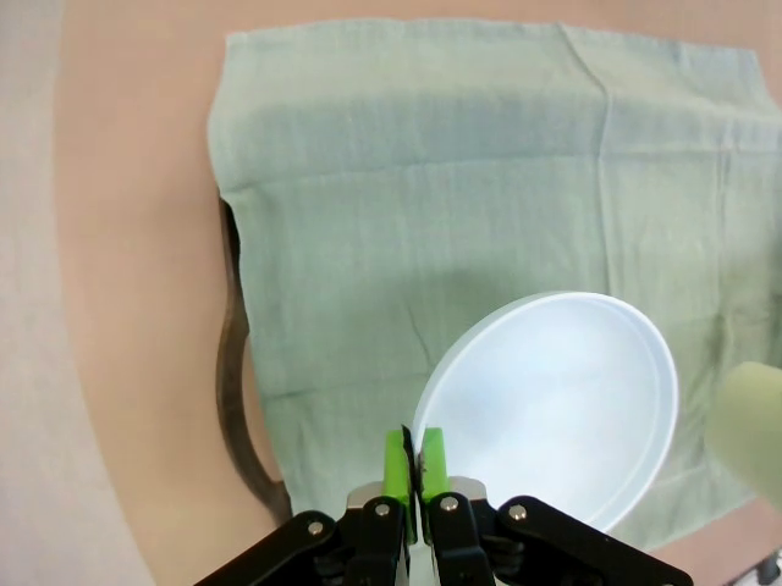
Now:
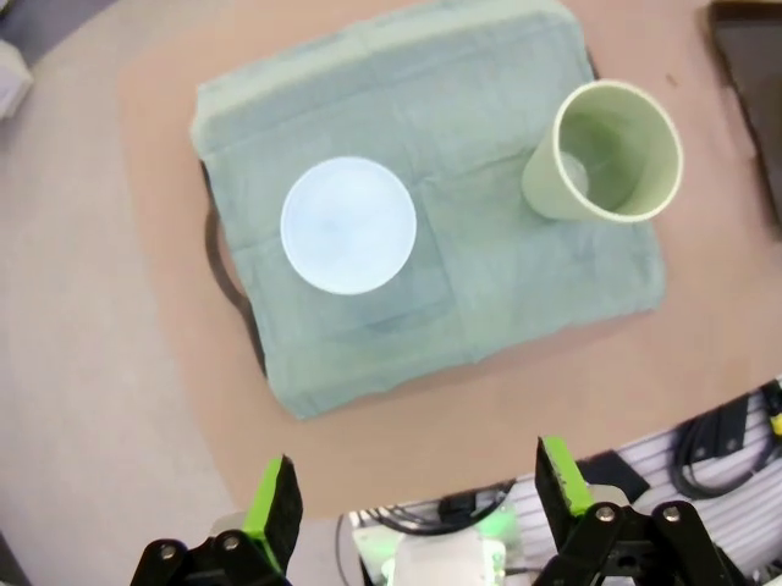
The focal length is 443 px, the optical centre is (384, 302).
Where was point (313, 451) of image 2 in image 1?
out of view
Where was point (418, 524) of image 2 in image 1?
out of view
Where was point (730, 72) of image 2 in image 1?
out of view
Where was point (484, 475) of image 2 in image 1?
out of view
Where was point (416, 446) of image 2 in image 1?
out of view
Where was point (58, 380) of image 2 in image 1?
out of view
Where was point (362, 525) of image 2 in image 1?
out of view
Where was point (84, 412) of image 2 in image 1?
out of view
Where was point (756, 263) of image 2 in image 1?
out of view
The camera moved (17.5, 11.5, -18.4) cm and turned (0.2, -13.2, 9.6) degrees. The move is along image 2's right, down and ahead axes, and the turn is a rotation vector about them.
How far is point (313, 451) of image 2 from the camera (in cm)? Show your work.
In image 1: out of view, so can't triangulate
Depth by eye ≈ 44.5 cm
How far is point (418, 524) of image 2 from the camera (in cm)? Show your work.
In image 1: out of view, so can't triangulate
Depth by eye ≈ 55.8 cm
